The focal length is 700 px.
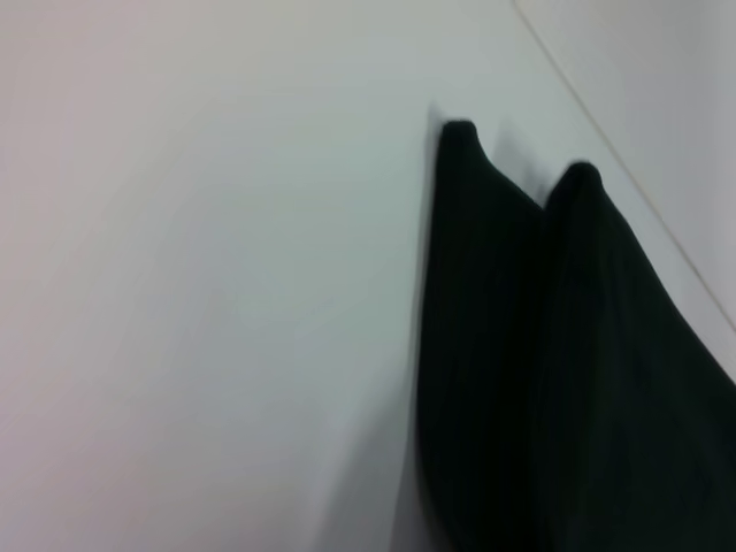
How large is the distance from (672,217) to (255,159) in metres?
0.36

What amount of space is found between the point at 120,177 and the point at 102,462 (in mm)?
61

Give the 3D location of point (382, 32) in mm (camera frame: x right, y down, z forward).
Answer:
(8, -87, 248)

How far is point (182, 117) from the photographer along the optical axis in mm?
171

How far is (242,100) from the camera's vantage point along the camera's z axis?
188 millimetres

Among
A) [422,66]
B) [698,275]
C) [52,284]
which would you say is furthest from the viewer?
[698,275]

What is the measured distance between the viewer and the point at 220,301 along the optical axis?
0.550 ft

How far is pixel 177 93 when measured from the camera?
0.17 metres

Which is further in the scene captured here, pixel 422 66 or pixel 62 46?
pixel 422 66

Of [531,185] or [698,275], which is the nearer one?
[531,185]

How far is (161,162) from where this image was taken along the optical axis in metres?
0.16

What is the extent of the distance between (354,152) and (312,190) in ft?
0.09

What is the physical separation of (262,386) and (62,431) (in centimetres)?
5.0

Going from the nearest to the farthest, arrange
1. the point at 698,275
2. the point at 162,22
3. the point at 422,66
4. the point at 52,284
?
the point at 52,284, the point at 162,22, the point at 422,66, the point at 698,275

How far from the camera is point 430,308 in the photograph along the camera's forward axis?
0.23m

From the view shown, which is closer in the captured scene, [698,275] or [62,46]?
[62,46]

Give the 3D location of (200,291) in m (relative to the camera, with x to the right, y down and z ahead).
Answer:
(-0.037, 0.003, 0.164)

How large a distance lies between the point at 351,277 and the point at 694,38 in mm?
573

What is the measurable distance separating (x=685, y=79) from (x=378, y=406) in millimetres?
501

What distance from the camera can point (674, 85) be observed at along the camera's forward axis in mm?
543

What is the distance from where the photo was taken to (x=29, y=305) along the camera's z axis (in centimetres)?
13.4

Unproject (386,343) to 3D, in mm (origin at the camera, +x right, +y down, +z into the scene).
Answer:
(8, 20, 213)

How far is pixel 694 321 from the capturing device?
0.45 meters
